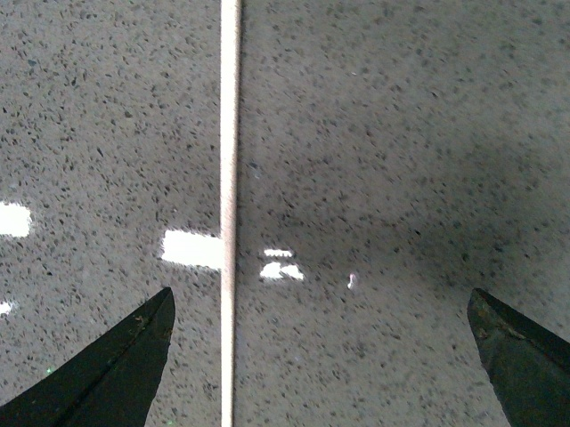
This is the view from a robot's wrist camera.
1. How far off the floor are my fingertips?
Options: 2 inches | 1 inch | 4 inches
2 inches
